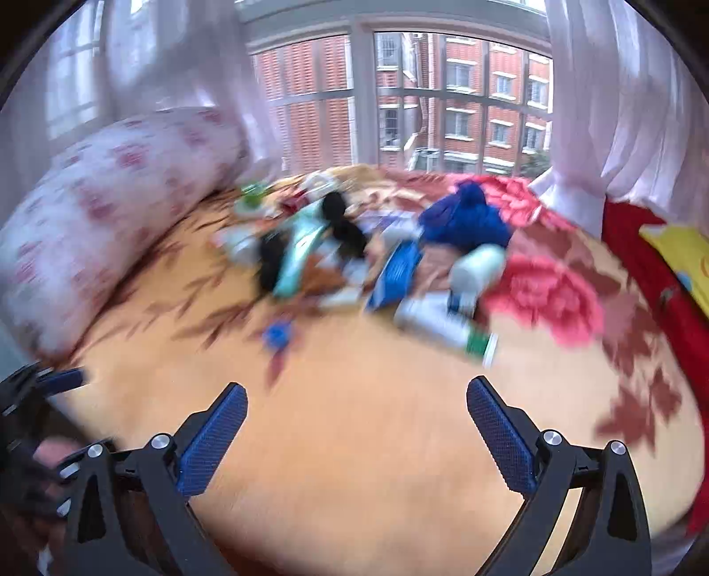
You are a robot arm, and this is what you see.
Give the depth of the blue tube located at [395, 275] relative to the camera.
Estimated at 29.6cm.
Compute the depth of the bed blanket located at [355, 443] in camera coordinates.
Approximately 17.9cm.
Find the depth of the black sock located at [341, 222].
I'd say 33.5cm.
